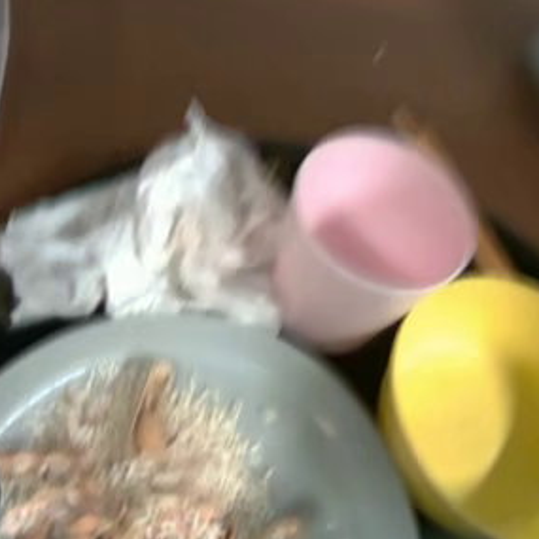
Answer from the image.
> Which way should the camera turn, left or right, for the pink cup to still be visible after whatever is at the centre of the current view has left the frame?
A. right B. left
A
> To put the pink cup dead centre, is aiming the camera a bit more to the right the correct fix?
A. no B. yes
B
